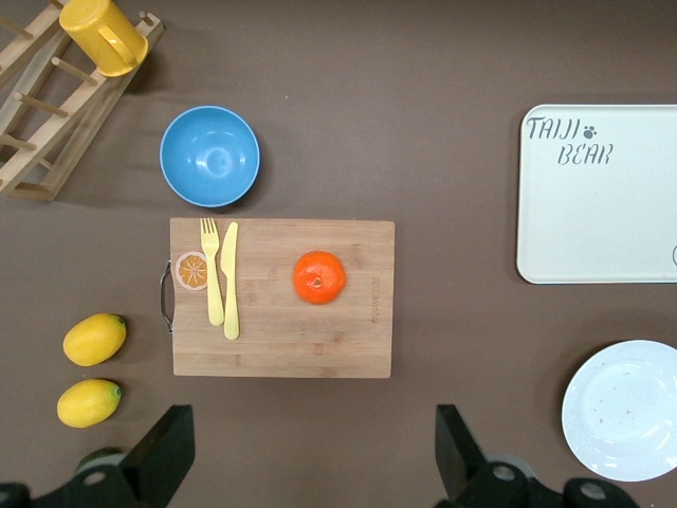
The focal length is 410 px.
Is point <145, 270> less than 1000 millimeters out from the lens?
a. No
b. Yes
b. Yes
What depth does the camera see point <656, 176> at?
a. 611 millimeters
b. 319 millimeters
a. 611 millimeters
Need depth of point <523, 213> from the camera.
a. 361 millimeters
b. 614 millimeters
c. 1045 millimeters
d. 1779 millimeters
b. 614 millimeters
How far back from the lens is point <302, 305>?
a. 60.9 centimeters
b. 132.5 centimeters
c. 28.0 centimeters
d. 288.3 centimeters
a. 60.9 centimeters
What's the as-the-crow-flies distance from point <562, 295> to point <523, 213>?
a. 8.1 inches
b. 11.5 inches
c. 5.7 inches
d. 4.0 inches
c. 5.7 inches
